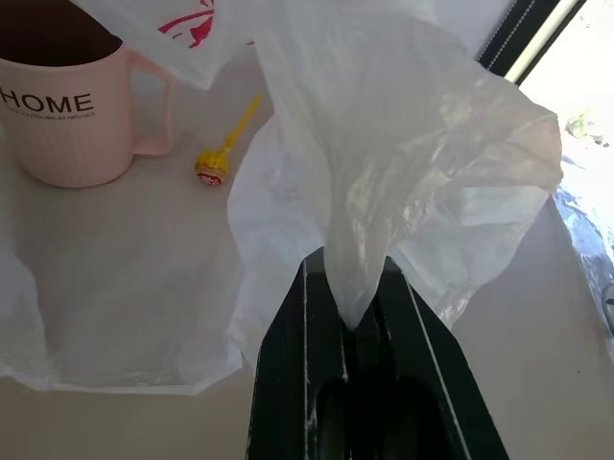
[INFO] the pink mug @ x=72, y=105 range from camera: 208 millimetres
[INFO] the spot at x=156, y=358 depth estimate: 209 millimetres
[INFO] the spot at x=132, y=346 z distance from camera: 209 millimetres
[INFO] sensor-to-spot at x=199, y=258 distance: 256 millimetres
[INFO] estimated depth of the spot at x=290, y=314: 62 millimetres
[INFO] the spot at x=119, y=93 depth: 227 millimetres
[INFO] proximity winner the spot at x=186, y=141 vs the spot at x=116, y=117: The spot at x=116, y=117
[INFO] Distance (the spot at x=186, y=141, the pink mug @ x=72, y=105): 111 millimetres
